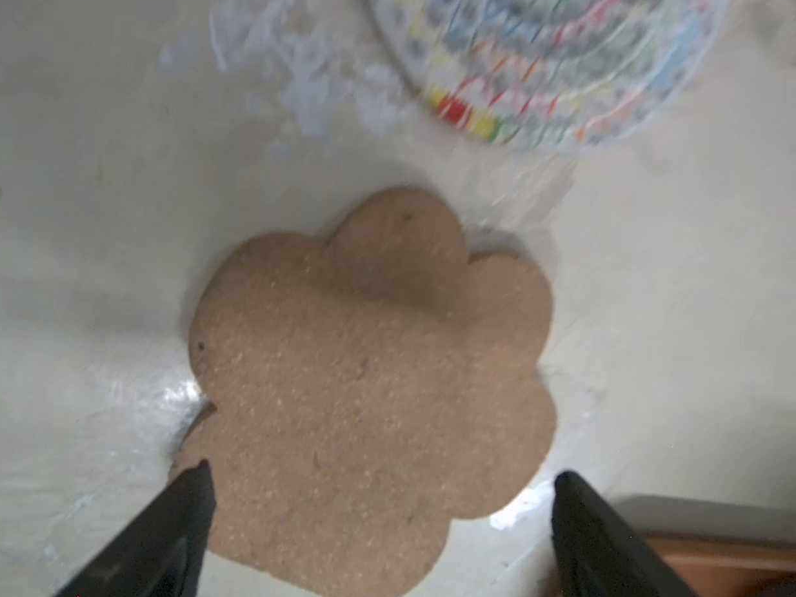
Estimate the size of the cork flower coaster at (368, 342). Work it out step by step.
True size ≈ 12.3 cm
Edge pixels: (291, 582), (442, 204)
Apparent size = √((442 − 291)² + (582 − 204)²) = 407 px
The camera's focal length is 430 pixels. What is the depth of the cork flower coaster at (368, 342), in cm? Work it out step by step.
Depth = focal length × true size / apparent size = 430 × 12.3 / 407 = 13.0 cm
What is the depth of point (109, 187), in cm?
11.3
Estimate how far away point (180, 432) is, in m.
0.130
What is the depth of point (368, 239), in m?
0.120
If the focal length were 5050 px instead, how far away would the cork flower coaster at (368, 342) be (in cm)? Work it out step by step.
Depth = focal length × true size / apparent size = 5050 × 12.3 / 407 = 152.6 cm
